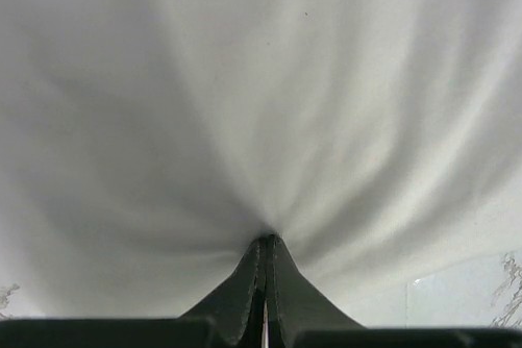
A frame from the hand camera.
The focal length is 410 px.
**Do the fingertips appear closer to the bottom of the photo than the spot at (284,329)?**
No.

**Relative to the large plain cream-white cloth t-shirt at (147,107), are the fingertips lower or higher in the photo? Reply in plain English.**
The fingertips are lower in the photo.

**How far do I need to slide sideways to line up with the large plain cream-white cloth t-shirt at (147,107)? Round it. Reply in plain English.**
From here, 0.03 meters left.

